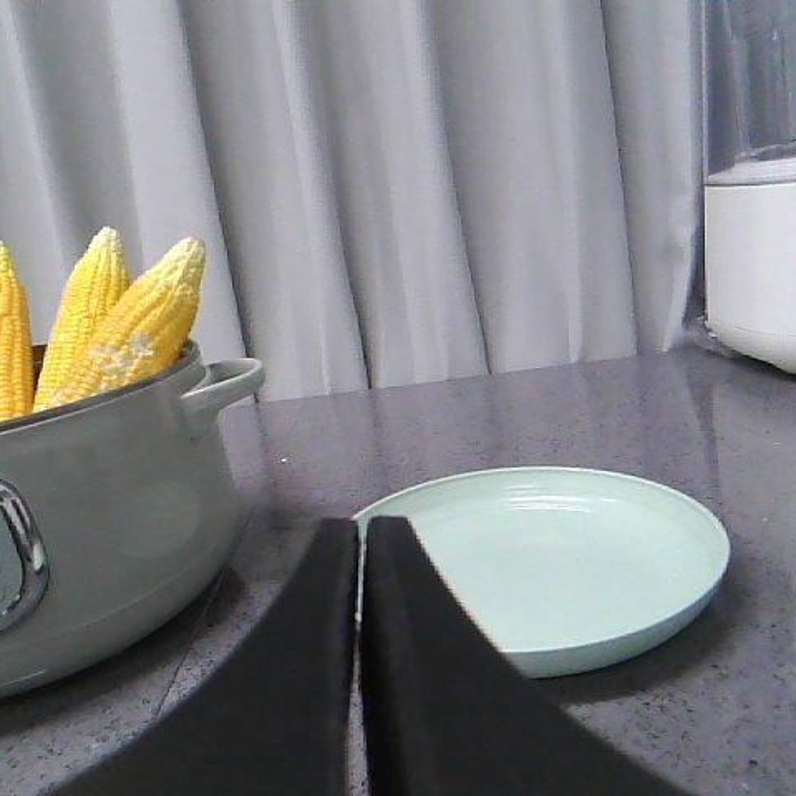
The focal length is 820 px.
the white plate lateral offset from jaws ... right: 0.112m
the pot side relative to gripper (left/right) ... left
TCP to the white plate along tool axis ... 0.256m
